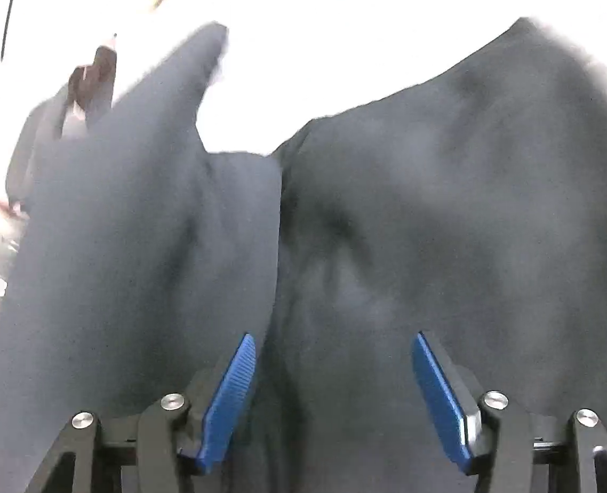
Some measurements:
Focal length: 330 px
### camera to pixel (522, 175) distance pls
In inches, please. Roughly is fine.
5 in

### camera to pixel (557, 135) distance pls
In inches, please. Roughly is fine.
5 in

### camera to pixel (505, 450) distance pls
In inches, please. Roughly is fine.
2 in

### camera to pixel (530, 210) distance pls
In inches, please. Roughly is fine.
5 in

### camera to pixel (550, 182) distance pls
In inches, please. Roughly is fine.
5 in

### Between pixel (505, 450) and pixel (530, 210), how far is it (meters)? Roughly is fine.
0.12 m

